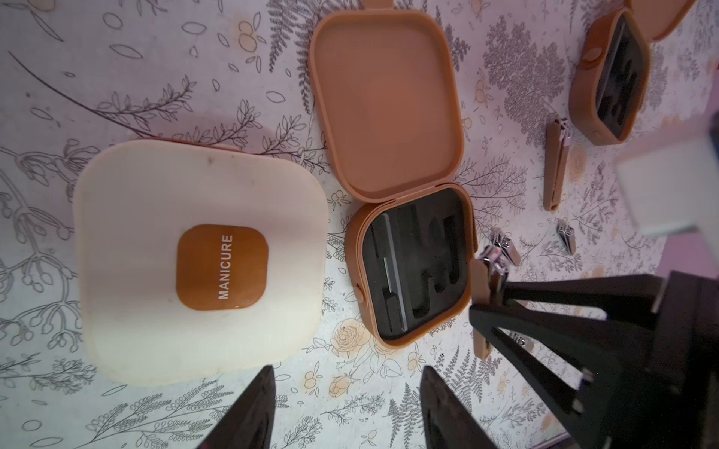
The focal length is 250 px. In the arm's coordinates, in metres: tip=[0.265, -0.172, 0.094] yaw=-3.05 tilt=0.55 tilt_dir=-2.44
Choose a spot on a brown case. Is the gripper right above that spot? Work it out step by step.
Brown case: pixel (648, 28)
Where the gripper would land: (308, 311)
Error right in the image ≈ 0.372 m
Error up in the image ≈ 0.219 m
Image right, in the arm's axes = (cos(yaw), sin(yaw)) = (cos(-3.05), sin(-3.05)) = (-0.996, -0.091)
Image up, in the arm's axes = (-sin(yaw), cos(yaw)) = (0.091, -0.996)
Move = error right × image right + error up × image up = 0.372 × (-0.996, -0.091) + 0.219 × (0.091, -0.996) = (-0.351, -0.252) m
Target = tip + move = (0.265, -0.172) + (-0.351, -0.252) = (-0.086, -0.424) m
Length of the move = √((-0.351)² + (-0.252)²) = 0.432 m
Lined up (within 0.02 m)? 0.432 ≥ 0.02, so no
